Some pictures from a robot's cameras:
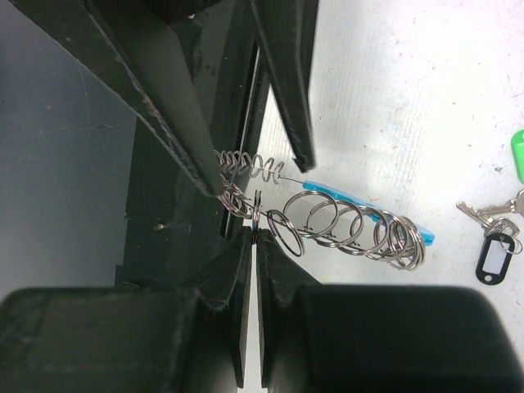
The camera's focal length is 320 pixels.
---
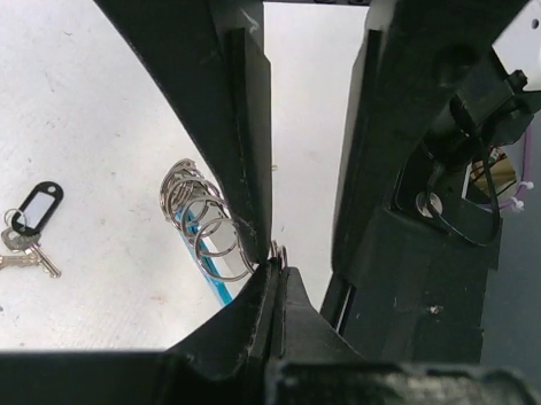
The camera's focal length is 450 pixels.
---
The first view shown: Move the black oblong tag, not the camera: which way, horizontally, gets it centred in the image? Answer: Left.
